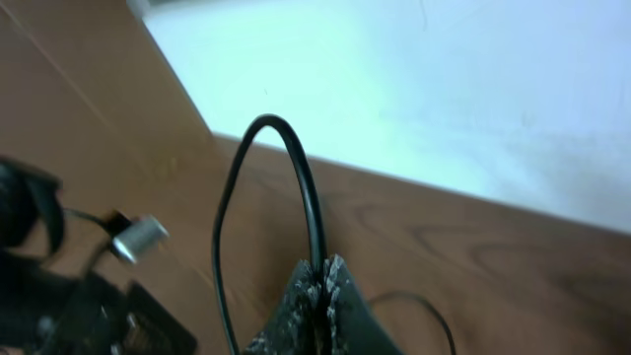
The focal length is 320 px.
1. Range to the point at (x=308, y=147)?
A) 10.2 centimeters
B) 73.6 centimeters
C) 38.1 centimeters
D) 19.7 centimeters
B)
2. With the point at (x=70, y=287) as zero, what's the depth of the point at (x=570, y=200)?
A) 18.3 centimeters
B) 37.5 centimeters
A)
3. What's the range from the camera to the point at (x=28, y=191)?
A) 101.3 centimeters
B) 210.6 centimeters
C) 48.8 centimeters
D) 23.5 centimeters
D)
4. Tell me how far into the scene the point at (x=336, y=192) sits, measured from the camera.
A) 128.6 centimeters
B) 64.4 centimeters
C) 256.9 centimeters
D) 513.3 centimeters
B)
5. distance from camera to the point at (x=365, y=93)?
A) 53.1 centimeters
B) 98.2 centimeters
A)
